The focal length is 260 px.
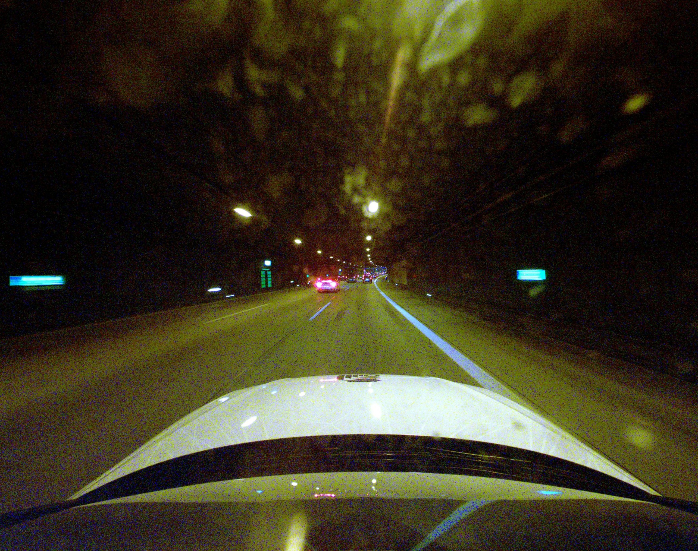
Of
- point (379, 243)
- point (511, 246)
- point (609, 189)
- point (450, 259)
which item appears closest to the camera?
point (609, 189)

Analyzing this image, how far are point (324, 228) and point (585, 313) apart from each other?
16.1 meters

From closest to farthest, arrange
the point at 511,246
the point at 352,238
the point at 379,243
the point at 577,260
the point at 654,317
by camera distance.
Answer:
1. the point at 654,317
2. the point at 577,260
3. the point at 511,246
4. the point at 352,238
5. the point at 379,243

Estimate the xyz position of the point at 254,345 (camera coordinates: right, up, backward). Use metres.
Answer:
(-2.07, -1.51, -5.83)

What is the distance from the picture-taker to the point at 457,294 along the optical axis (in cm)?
1512

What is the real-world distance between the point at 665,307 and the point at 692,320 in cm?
41

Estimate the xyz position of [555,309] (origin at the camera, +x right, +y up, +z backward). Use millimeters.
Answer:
(5899, -966, -7402)

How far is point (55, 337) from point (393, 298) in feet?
48.0

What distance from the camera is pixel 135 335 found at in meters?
7.16

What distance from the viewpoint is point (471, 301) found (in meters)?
12.7

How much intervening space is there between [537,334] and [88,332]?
39.4 feet

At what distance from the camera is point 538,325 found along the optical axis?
6921mm

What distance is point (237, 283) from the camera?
22.8 meters

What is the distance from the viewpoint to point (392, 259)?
50392 mm

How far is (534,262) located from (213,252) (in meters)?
19.2

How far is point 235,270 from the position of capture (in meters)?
22.3

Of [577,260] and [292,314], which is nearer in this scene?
[577,260]

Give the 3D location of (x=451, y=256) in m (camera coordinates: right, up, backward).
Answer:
(6.19, 1.12, -15.70)

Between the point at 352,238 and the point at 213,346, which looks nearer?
the point at 213,346

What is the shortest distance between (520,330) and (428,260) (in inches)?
579

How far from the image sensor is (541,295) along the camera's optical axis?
26.1 ft

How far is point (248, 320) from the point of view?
9305mm

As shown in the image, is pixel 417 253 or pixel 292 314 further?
pixel 417 253
